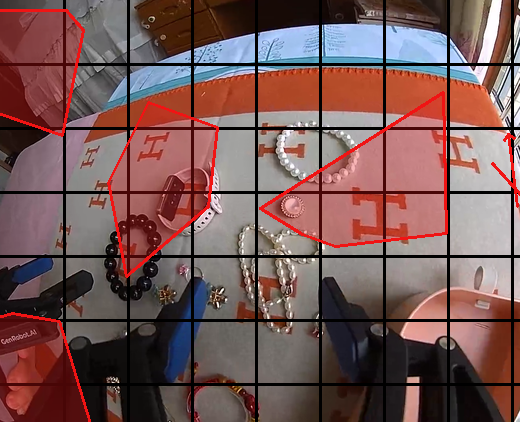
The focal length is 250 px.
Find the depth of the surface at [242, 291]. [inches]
7.4
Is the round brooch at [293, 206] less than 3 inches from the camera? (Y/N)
N
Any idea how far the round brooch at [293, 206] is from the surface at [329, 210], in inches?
1.2
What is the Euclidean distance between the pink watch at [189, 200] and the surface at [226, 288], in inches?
3.8
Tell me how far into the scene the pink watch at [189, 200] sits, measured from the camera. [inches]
9.4
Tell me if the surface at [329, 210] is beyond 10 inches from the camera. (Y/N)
N
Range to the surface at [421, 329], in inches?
5.1
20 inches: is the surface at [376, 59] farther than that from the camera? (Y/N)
N
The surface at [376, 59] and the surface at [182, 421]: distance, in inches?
17.9
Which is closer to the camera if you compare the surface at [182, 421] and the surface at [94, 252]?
surface at [182, 421]
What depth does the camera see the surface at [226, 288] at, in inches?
7.6
